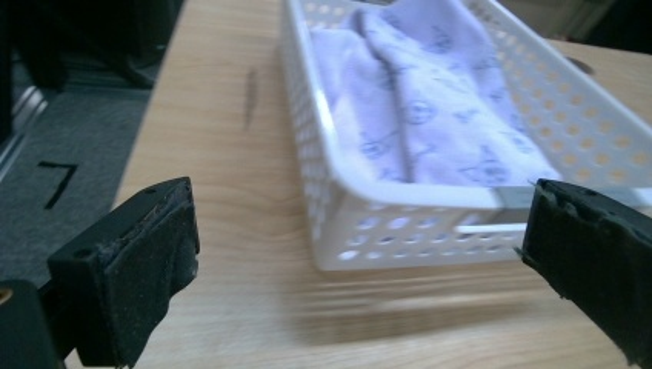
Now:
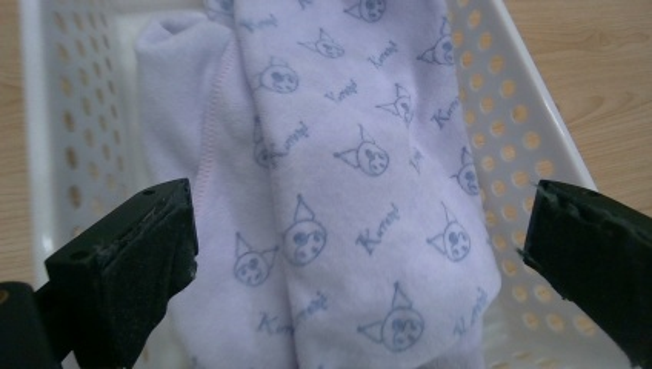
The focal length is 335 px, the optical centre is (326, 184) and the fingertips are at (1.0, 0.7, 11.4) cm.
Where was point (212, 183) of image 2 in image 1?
[346, 105]
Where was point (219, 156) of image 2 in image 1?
[351, 90]
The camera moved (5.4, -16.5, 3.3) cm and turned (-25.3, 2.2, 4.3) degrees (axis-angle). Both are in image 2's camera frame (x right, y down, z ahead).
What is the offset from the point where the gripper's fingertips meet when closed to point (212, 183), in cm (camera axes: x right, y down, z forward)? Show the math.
Same point in image 1: (346, 105)
Lens distortion: small
With the camera's turn undone = (346, 105) rotated by (25.3, -2.2, -4.3) degrees = (322, -84)
Disparity in y = -84 − 183 = -267 px
Pixels from centre = -84 − 184 = -268 px
Depth = (focal length × move down − pixels from centre × move ahead) ÷ disparity = (335 × (-16.5) − (-268) × 3.3) ÷ (-267) = (-5527.5 − (-884.4)) ÷ (-267) = -4643.1 ÷ (-267) = 17.4 cm
Right of the camera = (x − centre x) × depth ÷ focal length = (212 − 326) × 17.4 ÷ 335 = -5.9 cm
Down from the camera = (y − centre y) × depth ÷ focal length = (183 − 184) × 17.4 ÷ 335 = -0.1 cm
From the fingertips = (right, down, depth) − fingertips = (-5.9, -0.1, 17.4) − (1.0, 0.7, 11.4) = (-6.9, -0.8, 6.0) cm
Between the fingers? no
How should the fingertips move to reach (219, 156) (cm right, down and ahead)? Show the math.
Same point in image 1: (351, 90)
Lens distortion: small
With the camera's turn undone = (351, 90) rotated by (25.3, -2.2, -4.3) degrees = (327, -108)
Disparity in y = -108 − 156 = -264 px
Pixels from centre = -108 − 184 = -292 px
Depth = (focal length × move down − pixels from centre × move ahead) ÷ disparity = (335 × (-16.5) − (-292) × 3.3) ÷ (-264) = (-5527.5 − (-963.6)) ÷ (-264) = -4563.9 ÷ (-264) = 17.3 cm
Right of the camera = (x − centre x) × depth ÷ focal length = (219 − 326) × 17.3 ÷ 335 = -5.5 cm
Down from the camera = (y − centre y) × depth ÷ focal length = (156 − 184) × 17.3 ÷ 335 = -1.4 cm
From the fingertips = (right, down, depth) − fingertips = (-5.5, -1.4, 17.3) − (1.0, 0.7, 11.4) = (-6.5, -2.1, 5.9) cm
Between the fingers? no
